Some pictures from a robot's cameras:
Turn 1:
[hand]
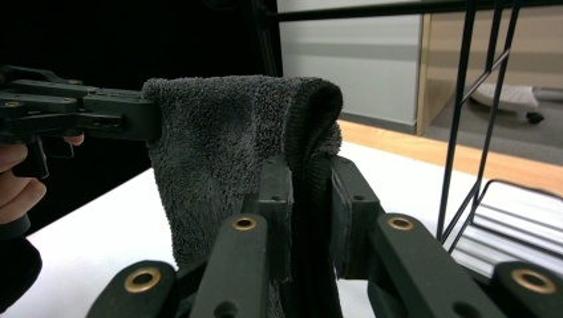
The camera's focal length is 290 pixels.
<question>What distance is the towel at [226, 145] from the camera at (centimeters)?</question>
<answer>around 14.5 cm</answer>
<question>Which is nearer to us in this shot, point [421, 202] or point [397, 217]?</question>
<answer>point [397, 217]</answer>
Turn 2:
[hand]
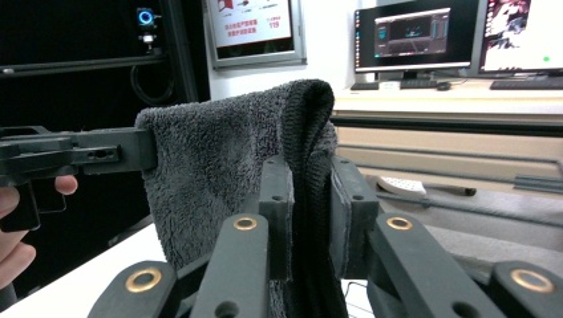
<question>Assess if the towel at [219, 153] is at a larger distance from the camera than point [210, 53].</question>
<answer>no</answer>
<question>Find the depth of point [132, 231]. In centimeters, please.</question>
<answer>around 161.4 cm</answer>
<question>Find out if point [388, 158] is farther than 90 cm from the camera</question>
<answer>yes</answer>
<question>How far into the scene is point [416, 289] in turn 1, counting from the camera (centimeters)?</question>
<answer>around 5.0 cm</answer>
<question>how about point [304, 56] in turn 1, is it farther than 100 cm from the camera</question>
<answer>yes</answer>
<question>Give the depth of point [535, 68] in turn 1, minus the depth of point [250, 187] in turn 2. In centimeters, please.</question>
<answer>96.3 cm</answer>
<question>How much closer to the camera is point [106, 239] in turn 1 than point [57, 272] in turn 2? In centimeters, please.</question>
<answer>90.1 cm</answer>
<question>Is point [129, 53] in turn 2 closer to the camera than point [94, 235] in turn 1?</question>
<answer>no</answer>
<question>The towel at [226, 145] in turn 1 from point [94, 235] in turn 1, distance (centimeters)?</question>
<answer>around 39.1 cm</answer>
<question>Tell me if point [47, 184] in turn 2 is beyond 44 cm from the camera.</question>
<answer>no</answer>
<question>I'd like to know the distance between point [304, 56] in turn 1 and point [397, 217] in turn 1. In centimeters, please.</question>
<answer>around 169.7 cm</answer>
